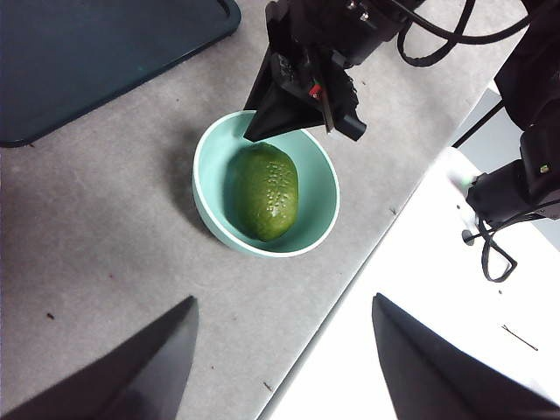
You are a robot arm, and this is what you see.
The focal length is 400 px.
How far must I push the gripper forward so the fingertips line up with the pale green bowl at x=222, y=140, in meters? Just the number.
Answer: 0.222
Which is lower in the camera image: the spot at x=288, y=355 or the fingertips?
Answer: The spot at x=288, y=355
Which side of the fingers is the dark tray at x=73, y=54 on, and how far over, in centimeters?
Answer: left: 17.2
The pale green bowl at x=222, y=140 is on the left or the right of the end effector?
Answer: left
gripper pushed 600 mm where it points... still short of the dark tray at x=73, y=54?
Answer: Nope
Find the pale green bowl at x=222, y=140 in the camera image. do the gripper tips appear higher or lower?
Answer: Lower
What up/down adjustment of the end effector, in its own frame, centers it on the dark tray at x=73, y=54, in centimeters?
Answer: up: 7.6
